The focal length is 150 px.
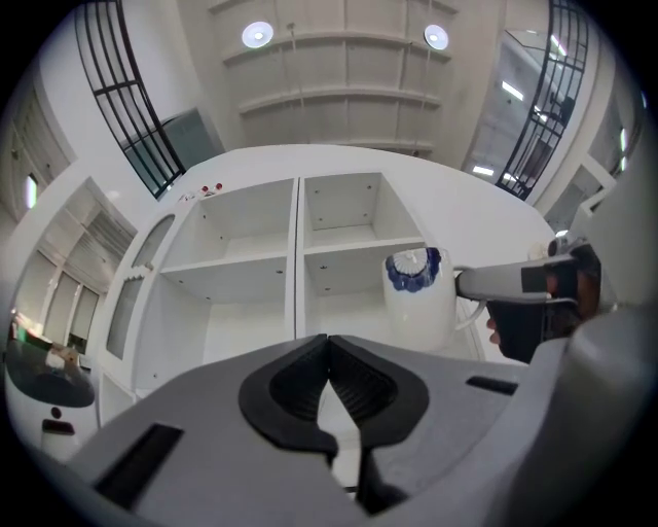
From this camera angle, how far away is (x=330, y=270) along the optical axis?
0.361 m

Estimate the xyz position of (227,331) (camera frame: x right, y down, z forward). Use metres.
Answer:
(-0.348, 0.242, 0.449)

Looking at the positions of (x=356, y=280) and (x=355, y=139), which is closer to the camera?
(x=356, y=280)

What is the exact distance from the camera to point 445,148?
3309 millimetres

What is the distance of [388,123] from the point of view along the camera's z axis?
3.598m

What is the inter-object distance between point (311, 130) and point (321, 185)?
4834 mm

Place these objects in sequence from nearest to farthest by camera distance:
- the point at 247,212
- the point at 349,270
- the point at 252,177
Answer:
the point at 349,270 < the point at 247,212 < the point at 252,177

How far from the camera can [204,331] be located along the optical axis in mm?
432

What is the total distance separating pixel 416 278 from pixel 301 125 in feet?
17.311

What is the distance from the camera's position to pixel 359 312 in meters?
0.471

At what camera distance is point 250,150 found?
1.598 m

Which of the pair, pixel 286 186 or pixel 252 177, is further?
pixel 252 177

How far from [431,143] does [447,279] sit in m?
6.459

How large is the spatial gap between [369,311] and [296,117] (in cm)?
518.1

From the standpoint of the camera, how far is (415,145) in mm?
3914

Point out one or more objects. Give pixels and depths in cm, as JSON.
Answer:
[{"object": "cup", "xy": [415, 292], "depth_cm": 12.5}]

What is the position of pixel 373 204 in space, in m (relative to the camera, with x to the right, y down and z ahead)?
(0.172, -0.223, 0.576)

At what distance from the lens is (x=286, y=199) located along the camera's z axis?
53.9 cm
